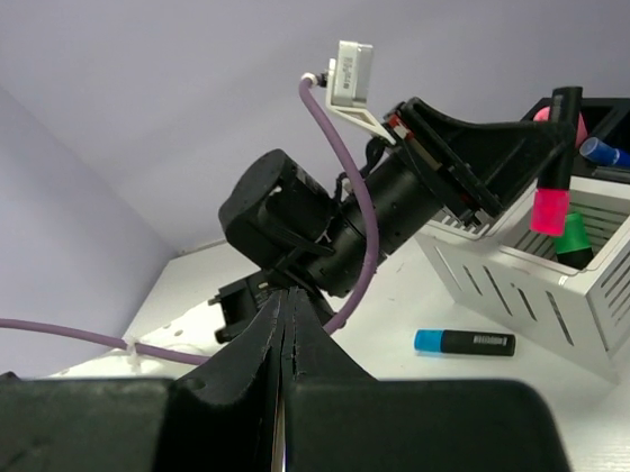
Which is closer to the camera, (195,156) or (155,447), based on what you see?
(155,447)

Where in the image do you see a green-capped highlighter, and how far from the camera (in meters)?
(574, 239), 0.379 meters

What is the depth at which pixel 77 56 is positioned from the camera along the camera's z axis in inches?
30.64

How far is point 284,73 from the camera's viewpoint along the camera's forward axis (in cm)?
70.6

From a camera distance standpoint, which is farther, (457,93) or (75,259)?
(75,259)

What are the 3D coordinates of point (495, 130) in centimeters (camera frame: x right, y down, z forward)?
(12.1, -7.0, 29.9)

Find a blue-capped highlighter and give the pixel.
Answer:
[464, 343]

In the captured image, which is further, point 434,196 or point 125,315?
point 125,315

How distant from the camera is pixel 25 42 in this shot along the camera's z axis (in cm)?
78.4

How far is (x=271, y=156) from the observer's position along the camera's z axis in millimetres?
304

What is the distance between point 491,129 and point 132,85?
70.0cm

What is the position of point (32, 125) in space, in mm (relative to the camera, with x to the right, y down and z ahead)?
(-579, -227, 892)

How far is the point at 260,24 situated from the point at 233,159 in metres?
0.273

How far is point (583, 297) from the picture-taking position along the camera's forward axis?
0.305 meters

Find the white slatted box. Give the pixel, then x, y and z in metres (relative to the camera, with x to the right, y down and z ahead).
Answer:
(579, 299), at (0.184, 0.044, 0.310)

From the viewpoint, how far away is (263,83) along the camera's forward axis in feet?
2.384

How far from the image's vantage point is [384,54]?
645 mm

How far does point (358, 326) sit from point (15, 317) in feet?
2.117

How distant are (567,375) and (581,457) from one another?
72 millimetres

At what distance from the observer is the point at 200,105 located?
79.0 centimetres
